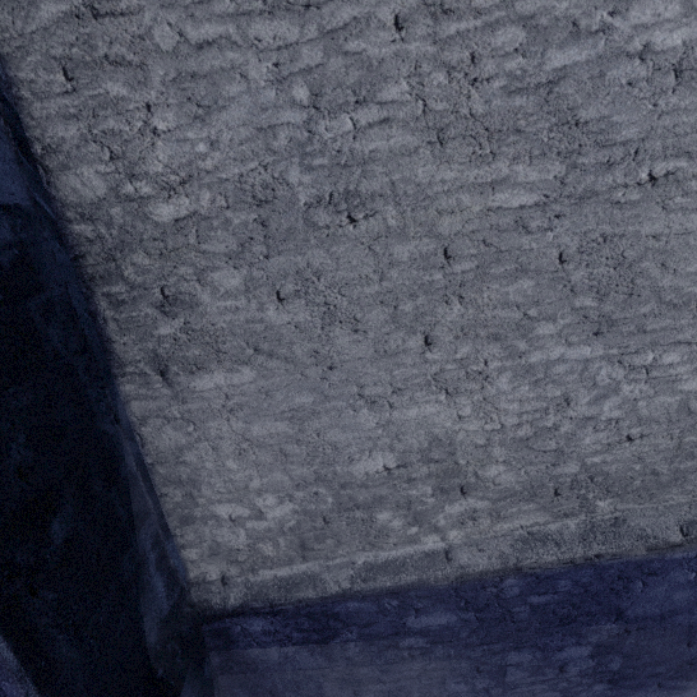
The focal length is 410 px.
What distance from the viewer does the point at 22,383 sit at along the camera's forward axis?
1926 millimetres

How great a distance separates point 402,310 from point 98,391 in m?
1.82

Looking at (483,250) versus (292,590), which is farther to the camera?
(292,590)

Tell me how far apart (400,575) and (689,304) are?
2.55 m

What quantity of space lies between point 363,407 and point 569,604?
212 cm

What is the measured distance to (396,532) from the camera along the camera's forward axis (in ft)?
9.68

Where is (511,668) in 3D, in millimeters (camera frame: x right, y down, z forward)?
(1266, 2472, 3185)

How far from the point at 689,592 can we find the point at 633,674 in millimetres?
937

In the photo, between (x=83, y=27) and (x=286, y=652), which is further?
(x=286, y=652)

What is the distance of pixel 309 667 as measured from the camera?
3.19 m

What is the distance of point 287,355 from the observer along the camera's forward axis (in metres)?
2.49

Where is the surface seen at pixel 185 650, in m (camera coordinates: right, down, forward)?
(-1.05, 1.96, 2.76)

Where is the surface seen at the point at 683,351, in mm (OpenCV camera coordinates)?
(2065, 18, 2430)

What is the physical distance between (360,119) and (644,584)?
11.7ft

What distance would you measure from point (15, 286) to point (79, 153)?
75 centimetres

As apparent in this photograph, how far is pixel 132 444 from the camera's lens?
2.67 m

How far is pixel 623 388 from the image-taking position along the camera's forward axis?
8.28ft

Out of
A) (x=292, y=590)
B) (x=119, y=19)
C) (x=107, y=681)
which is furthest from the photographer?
(x=292, y=590)

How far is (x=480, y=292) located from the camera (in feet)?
7.66

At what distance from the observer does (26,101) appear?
6.75 ft

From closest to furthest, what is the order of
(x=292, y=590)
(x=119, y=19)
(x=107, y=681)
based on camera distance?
(x=119, y=19) → (x=107, y=681) → (x=292, y=590)

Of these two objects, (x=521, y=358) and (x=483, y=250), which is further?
(x=521, y=358)

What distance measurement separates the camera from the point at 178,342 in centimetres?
248
